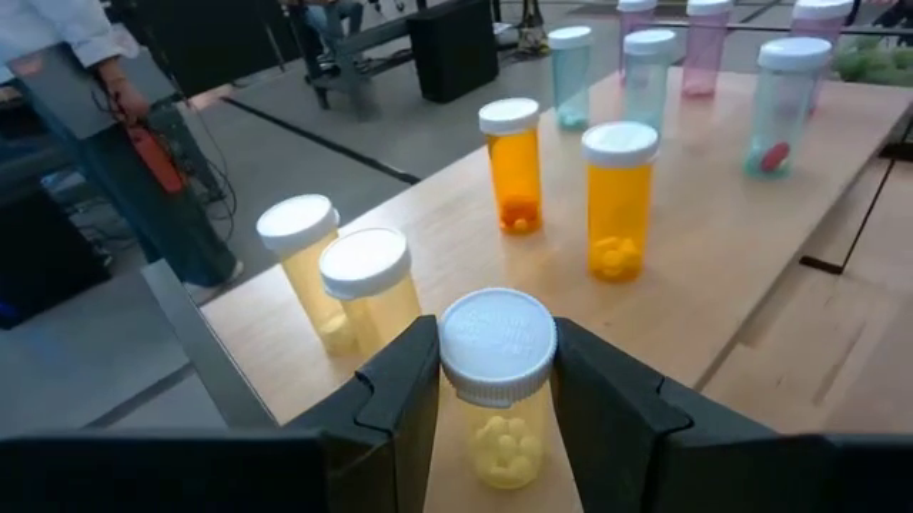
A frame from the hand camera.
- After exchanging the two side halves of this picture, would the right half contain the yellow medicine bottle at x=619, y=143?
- no
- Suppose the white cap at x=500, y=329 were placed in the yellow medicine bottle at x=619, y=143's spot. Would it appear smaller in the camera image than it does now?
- yes
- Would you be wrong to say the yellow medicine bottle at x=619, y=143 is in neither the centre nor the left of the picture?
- no
